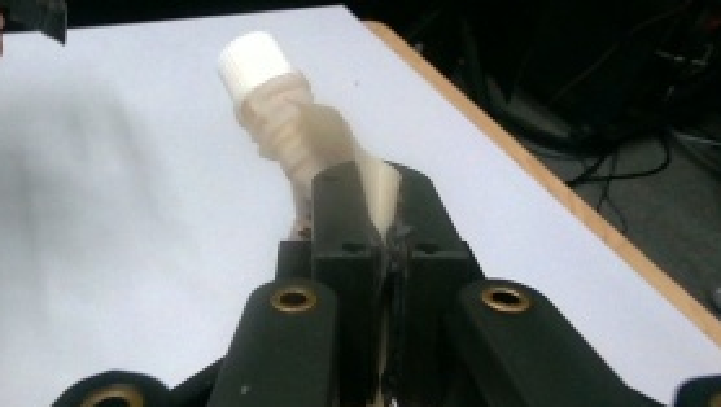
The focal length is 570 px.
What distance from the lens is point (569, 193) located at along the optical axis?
1.805 feet

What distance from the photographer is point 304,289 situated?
73 millimetres

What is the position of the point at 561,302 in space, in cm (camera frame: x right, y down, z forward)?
(14.4, 7.1, 42.4)

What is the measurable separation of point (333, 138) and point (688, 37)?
6.192 feet

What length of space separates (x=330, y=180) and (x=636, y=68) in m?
1.628

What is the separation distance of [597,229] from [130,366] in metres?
0.389

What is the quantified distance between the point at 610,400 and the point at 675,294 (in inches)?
18.32

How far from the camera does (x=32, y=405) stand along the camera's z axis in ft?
0.967

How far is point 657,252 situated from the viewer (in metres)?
1.471

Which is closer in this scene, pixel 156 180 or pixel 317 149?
pixel 317 149

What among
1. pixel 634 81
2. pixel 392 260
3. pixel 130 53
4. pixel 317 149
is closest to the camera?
pixel 392 260

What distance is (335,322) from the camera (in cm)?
6.7

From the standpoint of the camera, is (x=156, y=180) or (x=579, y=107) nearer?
(x=156, y=180)

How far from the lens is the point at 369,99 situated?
581 millimetres

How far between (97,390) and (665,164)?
1.963 meters

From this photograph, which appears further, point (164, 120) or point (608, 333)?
point (164, 120)

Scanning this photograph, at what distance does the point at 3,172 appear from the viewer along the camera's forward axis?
41.5 centimetres

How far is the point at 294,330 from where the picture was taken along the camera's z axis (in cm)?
6.5

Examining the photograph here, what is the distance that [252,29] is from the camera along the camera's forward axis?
653mm

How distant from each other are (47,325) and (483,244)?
0.315 metres

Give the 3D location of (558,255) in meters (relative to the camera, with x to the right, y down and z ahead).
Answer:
(0.155, 0.040, 0.461)

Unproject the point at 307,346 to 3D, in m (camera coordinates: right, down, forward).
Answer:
(-0.006, 0.016, 0.063)

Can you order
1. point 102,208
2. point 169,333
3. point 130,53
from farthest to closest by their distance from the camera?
point 130,53, point 102,208, point 169,333
